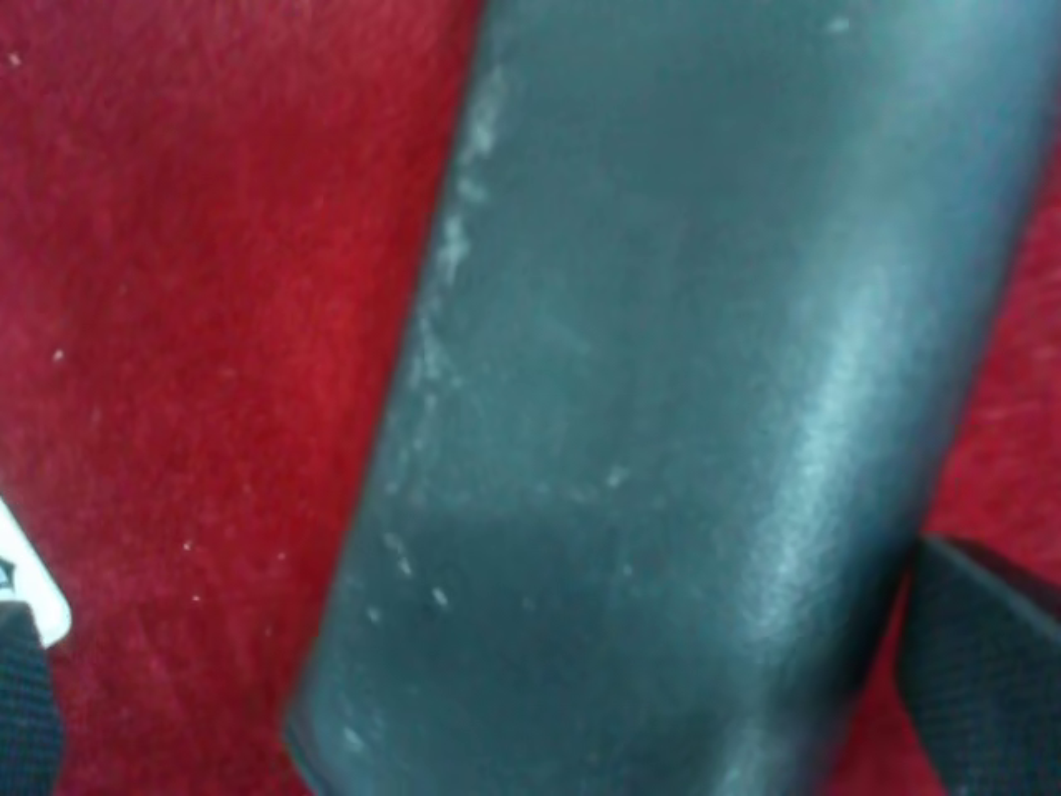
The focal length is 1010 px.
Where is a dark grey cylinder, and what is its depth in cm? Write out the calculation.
Location: (663, 400)
Edge pixels: (410, 319), (936, 467)
Size in the image = sqrt((936 - 410)^2 + (467 - 319)^2) = 546 px
Actual size: about 7.1 cm
Distance from the camera = focal length * actual size / size in the image = 1010 * 7.1 / 546 = 13.1 cm
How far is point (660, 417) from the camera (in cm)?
12.1
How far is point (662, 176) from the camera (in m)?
0.120
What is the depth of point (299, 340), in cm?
16.9
